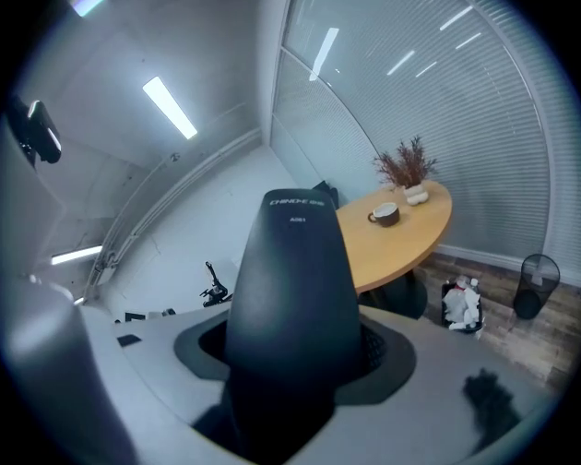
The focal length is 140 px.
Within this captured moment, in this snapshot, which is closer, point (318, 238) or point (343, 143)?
point (318, 238)

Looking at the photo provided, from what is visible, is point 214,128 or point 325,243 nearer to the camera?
point 325,243

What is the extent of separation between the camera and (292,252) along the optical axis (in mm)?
76

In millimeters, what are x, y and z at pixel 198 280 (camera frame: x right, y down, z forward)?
(-2247, 1157, 2970)

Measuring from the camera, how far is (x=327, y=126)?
3.964 feet

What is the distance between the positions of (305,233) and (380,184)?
1420 millimetres

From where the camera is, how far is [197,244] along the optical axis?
2983mm

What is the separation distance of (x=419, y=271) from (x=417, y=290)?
0.642ft

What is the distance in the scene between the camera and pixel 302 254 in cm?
7.6

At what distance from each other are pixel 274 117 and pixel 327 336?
8.803 feet

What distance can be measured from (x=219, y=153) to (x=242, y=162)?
2.131 feet

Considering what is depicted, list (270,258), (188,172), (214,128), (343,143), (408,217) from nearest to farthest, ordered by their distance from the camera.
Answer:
(270,258)
(408,217)
(343,143)
(214,128)
(188,172)

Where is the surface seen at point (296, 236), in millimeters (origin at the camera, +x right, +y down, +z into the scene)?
(4, 2, 82)

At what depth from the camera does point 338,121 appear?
104.5 centimetres

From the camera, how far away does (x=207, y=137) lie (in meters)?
2.288

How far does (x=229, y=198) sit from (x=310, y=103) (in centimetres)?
259.0

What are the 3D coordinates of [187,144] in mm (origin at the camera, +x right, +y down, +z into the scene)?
(-2063, -1755, 2150)

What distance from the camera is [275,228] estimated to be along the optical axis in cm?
8.6

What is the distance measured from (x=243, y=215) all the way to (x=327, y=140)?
2.401m

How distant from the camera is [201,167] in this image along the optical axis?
2462 mm

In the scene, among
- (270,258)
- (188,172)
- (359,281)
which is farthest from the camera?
(188,172)

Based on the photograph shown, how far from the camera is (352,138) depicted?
106.1 cm

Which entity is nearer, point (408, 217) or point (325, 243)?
point (325, 243)
